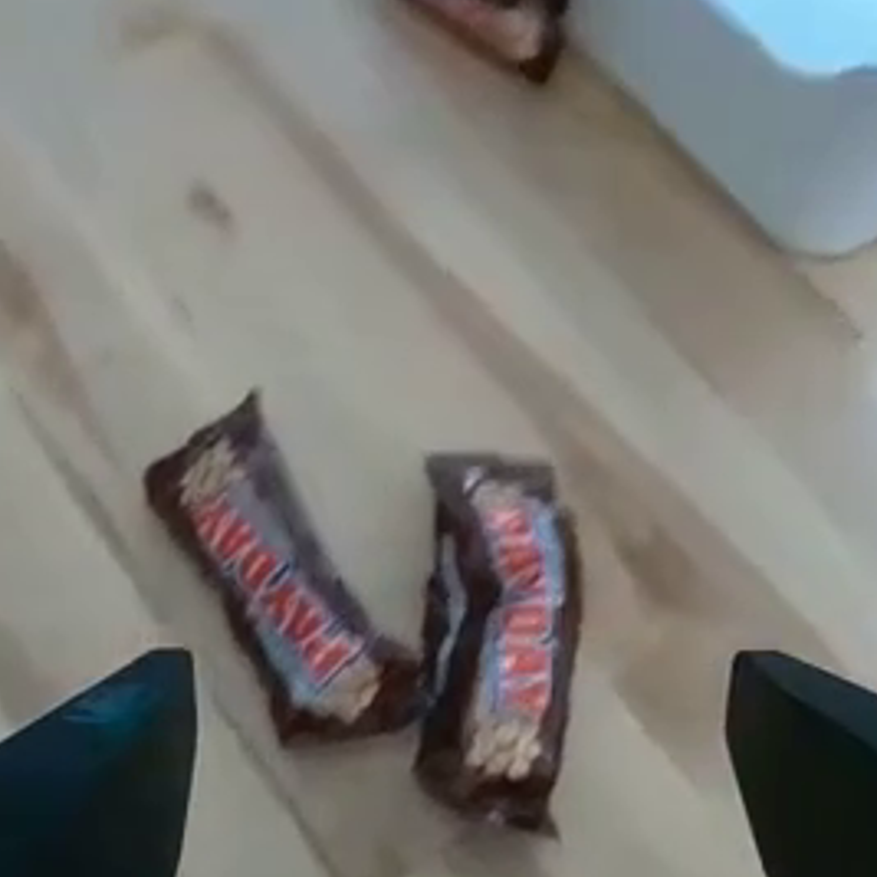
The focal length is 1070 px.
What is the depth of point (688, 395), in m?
0.320
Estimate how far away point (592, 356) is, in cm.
32.2
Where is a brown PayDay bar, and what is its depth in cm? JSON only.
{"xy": [333, 665], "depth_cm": 25.0}
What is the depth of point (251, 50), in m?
0.359
